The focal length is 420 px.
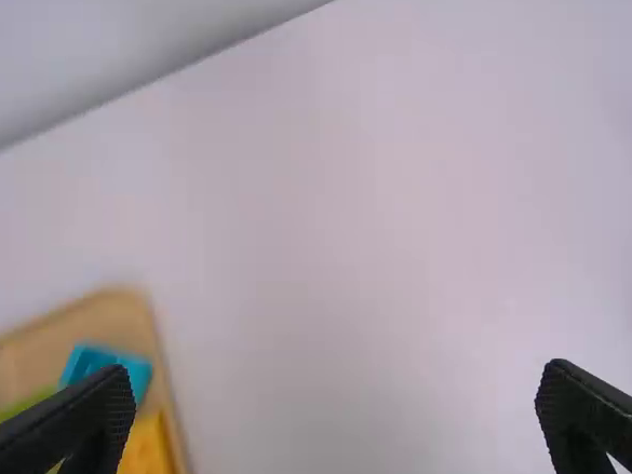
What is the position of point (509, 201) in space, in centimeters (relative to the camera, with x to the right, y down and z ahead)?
(14.5, -2.7, 31.0)

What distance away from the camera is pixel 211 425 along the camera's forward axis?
0.958 feet

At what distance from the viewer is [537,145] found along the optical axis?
0.322 m

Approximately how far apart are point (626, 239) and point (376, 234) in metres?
0.175

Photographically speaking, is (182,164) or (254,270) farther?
(182,164)

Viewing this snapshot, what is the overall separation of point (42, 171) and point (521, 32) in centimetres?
45.7

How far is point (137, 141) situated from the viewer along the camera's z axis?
39.6cm

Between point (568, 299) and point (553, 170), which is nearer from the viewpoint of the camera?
point (568, 299)

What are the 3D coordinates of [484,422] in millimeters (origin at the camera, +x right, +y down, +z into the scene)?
(107, 118, 262)

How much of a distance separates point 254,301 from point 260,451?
0.102m

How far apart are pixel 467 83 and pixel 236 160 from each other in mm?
210

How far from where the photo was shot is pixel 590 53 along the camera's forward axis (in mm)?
342

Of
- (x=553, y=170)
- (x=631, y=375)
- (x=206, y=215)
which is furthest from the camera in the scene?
(x=206, y=215)

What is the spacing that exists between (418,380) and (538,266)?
0.382 ft

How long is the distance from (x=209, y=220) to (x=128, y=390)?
0.264 meters

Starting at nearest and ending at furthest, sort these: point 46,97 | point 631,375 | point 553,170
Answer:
point 631,375 → point 553,170 → point 46,97

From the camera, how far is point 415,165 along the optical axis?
335 mm

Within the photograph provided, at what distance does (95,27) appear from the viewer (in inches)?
14.50

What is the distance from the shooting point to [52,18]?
34.9cm

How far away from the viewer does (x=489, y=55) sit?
360 millimetres

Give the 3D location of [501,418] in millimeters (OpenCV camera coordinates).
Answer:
(117, 115, 261)

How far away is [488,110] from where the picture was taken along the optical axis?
34.1cm

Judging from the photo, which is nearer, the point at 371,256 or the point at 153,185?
the point at 371,256
